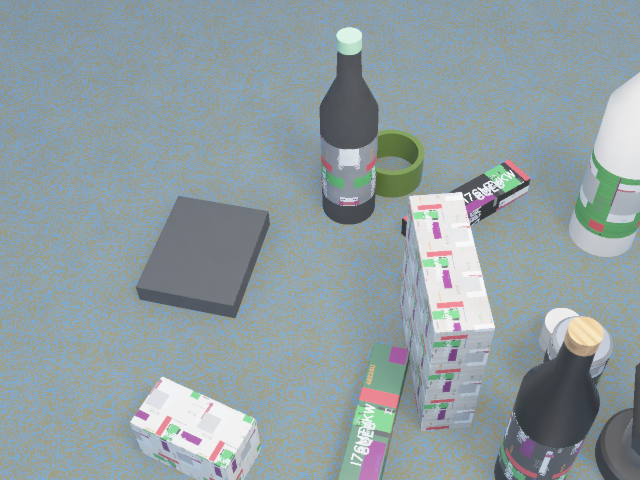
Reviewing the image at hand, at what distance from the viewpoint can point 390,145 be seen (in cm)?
127.2

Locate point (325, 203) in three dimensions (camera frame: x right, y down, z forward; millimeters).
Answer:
(8, -52, 1202)

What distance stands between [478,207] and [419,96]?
0.915 ft

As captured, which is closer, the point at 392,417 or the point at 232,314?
the point at 392,417

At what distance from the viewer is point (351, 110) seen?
41.36 inches

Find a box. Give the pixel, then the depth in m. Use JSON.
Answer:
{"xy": [196, 433], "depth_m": 0.923}

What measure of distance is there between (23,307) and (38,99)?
419mm

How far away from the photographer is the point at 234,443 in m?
0.915

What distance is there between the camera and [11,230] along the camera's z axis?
3.987 feet

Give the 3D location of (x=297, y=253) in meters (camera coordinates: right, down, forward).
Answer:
(-0.031, 0.019, 1.176)

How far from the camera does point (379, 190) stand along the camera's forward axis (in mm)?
1231

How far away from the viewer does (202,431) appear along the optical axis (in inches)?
36.40

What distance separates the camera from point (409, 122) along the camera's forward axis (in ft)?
4.383

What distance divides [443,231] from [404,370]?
0.194 metres

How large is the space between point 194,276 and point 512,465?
47.0 cm

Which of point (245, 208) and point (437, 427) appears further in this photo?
point (245, 208)

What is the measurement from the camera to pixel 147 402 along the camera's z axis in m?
0.948

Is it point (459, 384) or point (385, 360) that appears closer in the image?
point (459, 384)
